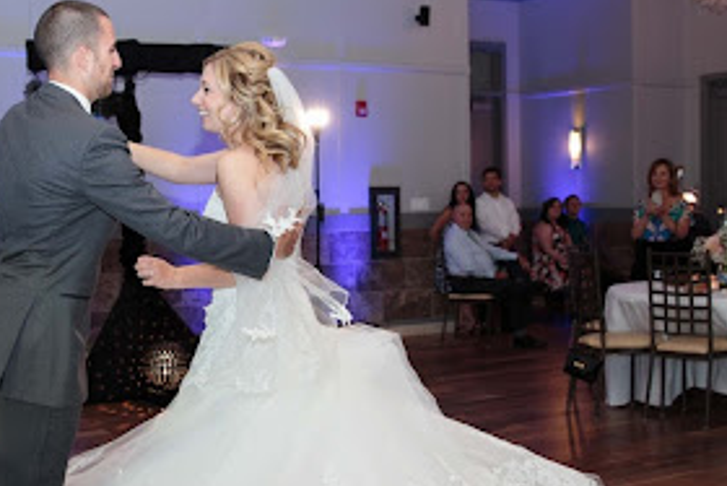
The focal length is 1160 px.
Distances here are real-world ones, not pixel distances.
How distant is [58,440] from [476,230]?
354 inches

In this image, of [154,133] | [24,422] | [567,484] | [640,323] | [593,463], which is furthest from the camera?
[154,133]

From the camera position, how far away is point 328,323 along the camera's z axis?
3.44m

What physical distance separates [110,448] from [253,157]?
37.7 inches

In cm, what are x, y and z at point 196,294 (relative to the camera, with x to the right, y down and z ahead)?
(-147, 46, 1004)

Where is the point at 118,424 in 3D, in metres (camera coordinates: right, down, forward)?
(-1.45, 1.07, 6.69)

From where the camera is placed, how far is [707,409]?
6.71 m

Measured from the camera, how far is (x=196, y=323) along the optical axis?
10.0m

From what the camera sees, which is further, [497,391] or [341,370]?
[497,391]

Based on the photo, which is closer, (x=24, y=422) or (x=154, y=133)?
(x=24, y=422)

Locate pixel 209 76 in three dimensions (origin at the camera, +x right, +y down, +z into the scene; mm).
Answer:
(-412, -441, 3063)

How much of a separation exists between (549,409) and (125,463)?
465 centimetres

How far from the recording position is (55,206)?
271cm

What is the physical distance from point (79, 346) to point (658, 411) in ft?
16.8

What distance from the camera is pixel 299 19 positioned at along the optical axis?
10625 millimetres

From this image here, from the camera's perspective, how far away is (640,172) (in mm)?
13191

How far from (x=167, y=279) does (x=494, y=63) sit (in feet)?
41.6

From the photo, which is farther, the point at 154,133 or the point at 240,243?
the point at 154,133

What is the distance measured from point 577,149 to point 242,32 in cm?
512

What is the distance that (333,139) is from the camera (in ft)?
35.6

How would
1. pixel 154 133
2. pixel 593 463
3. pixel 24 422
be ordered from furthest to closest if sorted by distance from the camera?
pixel 154 133 → pixel 593 463 → pixel 24 422

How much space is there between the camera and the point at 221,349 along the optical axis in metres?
3.17

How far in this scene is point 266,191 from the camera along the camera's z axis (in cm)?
302
